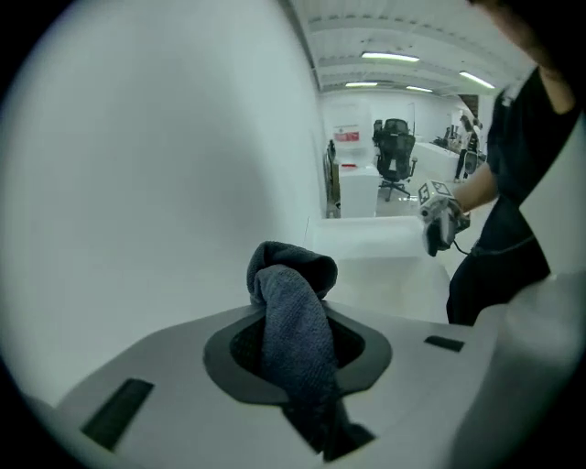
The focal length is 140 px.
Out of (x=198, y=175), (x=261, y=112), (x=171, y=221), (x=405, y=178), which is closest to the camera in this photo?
(x=171, y=221)

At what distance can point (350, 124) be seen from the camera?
0.68 m

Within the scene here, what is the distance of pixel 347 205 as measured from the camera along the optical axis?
3.255 ft

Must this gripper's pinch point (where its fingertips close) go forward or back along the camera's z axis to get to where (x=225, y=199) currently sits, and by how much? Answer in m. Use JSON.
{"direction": "forward", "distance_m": 0.049}

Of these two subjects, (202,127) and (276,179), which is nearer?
(202,127)

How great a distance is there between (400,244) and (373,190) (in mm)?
555

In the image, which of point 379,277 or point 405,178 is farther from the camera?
point 405,178

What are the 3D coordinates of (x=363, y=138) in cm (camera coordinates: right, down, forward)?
(44.3, -59.4, 72.3)

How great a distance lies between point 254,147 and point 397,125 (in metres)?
2.06

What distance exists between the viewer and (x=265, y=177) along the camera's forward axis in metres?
0.25

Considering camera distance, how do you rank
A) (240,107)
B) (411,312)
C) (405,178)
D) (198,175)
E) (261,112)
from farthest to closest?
(405,178) > (411,312) > (261,112) > (240,107) > (198,175)

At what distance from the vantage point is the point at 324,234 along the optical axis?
59.4 centimetres

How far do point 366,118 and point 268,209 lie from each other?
2.929 feet

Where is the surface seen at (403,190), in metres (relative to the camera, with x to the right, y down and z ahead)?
(1.739, -0.665, 1.822)

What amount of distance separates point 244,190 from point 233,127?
0.303 ft

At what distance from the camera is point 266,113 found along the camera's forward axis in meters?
0.24

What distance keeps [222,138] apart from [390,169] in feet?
7.58

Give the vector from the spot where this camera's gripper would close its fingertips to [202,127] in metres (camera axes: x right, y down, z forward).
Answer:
(-0.106, -0.167, 0.003)

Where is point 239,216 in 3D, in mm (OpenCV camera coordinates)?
(-75, -23, 186)

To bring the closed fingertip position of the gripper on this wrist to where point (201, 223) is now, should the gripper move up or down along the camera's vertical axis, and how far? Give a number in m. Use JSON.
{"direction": "up", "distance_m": 0.063}

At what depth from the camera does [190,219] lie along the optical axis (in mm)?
116

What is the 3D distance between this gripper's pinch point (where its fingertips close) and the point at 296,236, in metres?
0.32

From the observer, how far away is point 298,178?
0.47m

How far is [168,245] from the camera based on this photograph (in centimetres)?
9.4

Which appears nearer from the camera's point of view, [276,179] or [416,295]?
[276,179]

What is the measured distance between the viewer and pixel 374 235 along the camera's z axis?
0.53 meters

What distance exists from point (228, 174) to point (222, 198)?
0.110 ft
